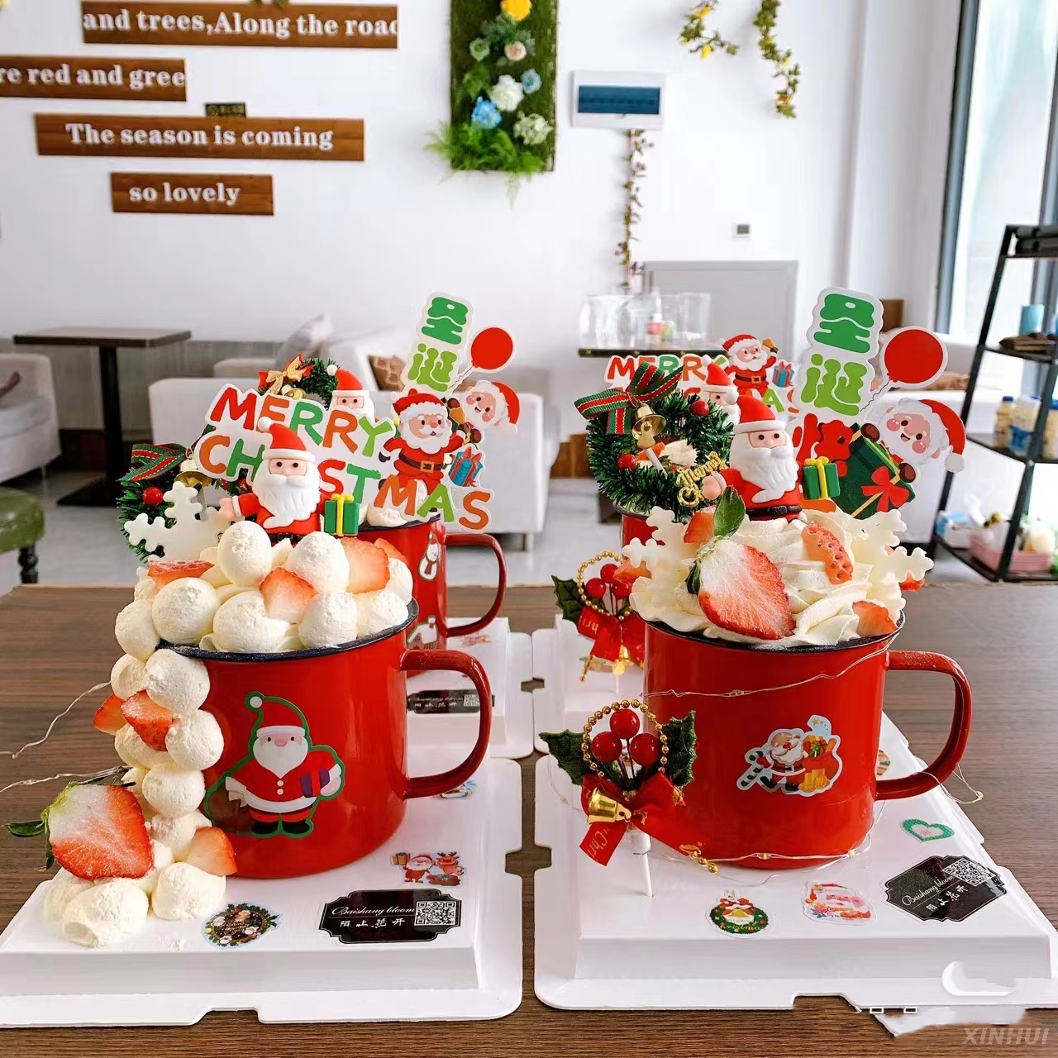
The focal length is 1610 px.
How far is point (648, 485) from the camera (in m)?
0.716
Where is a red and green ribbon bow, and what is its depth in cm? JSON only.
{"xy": [628, 397], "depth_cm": 76.2}
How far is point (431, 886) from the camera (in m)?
0.551
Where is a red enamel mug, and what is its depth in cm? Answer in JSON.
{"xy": [790, 739], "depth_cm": 54.9}
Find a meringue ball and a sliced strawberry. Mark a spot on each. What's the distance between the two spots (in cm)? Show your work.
Meringue ball: at (105, 914), depth ≈ 52.0 cm
Sliced strawberry: at (98, 833), depth ≈ 53.1 cm
Offset in the image plane ≈ 2.5 cm
Depth offset = 53.1 - 52.0 = 1.1 cm
Distance = √(offset in the image plane² + depth offset²) = √(2.5² + 1.1²) = 2.7 cm
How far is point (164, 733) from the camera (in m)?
0.539
